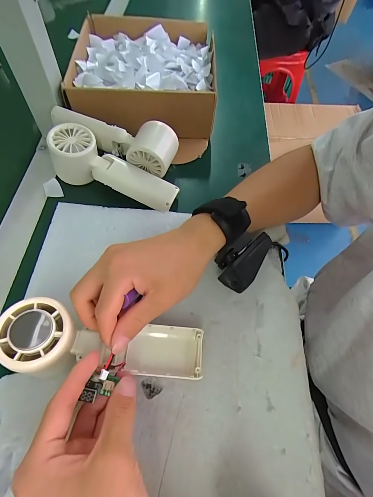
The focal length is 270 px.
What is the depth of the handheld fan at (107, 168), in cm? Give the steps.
Edges: (48, 133), (167, 211)
True size ≈ 18.2 cm
Size in the image = sqrt((167 - 48)^2 + (211 - 133)^2) = 142 px
Depth = focal length * true size / size in the image = 270 * 18.2 / 142 = 34.6 cm
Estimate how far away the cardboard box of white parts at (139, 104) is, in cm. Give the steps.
Edges: (61, 89), (217, 89)
True size ≈ 25.2 cm
Size in the image = 217 - 61 = 156 px
Depth = focal length * true size / size in the image = 270 * 25.2 / 156 = 43.6 cm
